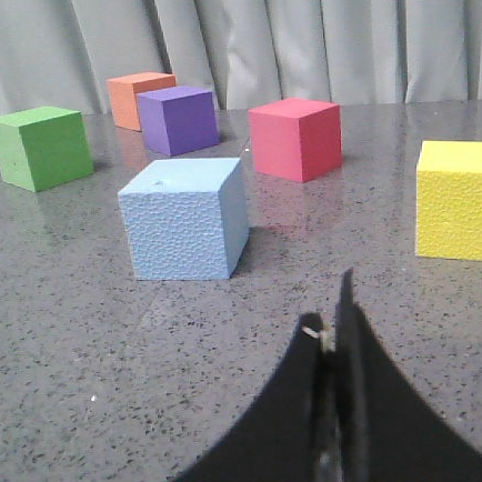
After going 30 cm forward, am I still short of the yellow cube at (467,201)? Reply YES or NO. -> NO
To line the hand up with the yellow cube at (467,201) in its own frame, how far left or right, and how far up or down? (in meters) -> right: 0.082 m, then down: 0.044 m
